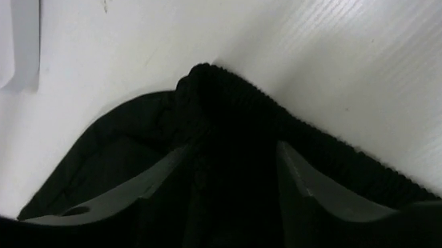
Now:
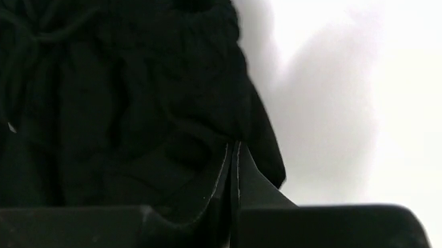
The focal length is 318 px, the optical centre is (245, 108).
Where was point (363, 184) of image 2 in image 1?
out of view
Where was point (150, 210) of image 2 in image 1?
on the gripper
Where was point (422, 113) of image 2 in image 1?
out of view
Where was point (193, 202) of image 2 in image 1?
on the gripper
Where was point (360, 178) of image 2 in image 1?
out of view
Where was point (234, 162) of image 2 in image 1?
on the gripper
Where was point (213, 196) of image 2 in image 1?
on the gripper
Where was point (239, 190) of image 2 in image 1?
on the gripper
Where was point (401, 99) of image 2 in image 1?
out of view
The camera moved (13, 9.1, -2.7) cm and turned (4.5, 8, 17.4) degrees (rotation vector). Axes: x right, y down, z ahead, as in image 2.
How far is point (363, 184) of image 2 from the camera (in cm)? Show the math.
In image 1: out of view, so can't triangulate
Estimated depth ≈ 21.2 cm
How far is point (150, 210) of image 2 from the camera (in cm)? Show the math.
In image 1: it moves with the camera, so can't triangulate
Estimated depth ≈ 3.5 cm
